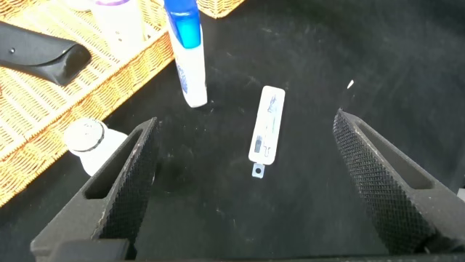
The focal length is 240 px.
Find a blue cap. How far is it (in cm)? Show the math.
Location: (189, 36)
Edges: (171, 26), (199, 18)
Size in the image = sqrt((199 - 171)^2 + (26 - 18)^2) = 29 px
True size: about 2.8 cm
Distance = focal length * true size / size in the image = 240 * 2.8 / 29 = 23.2 cm
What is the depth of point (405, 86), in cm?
40.1
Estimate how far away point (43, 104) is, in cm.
35.4
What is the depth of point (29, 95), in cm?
35.9
